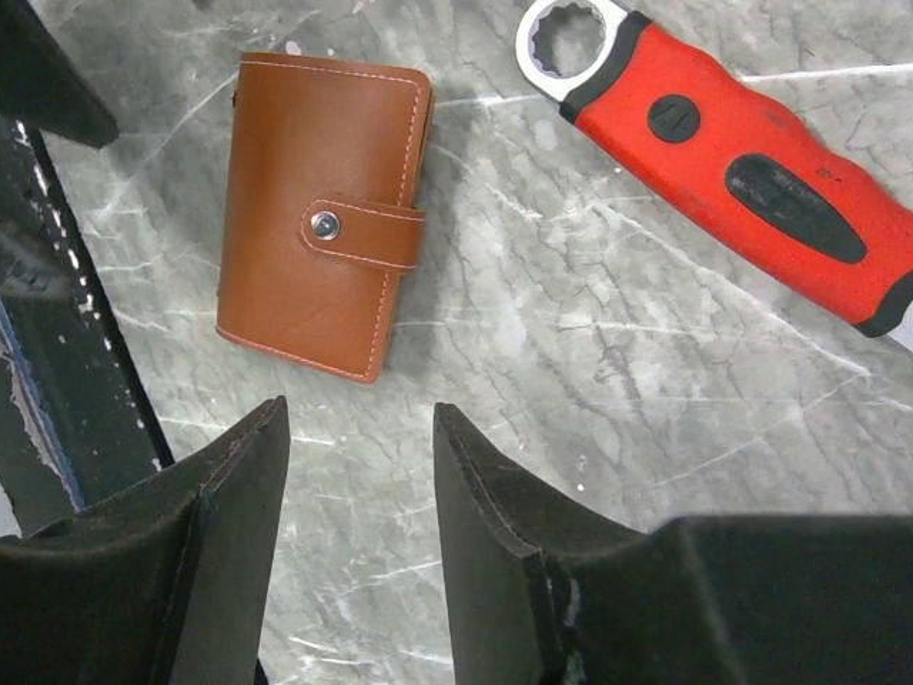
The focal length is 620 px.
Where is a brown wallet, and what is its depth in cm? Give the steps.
Location: (325, 224)
Edges: (310, 366), (339, 61)
Size in pixels = √((339 - 310)² + (366 - 61)²) = 306 px
True size ≈ 10.3 cm
Depth = focal length · true size / size in pixels = 620 · 10.3 / 306 = 20.9 cm
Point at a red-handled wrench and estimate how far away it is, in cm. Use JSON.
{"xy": [711, 141], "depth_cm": 17.0}
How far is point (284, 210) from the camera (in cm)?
21.5
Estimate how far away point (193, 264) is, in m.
0.265
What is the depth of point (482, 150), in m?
0.209
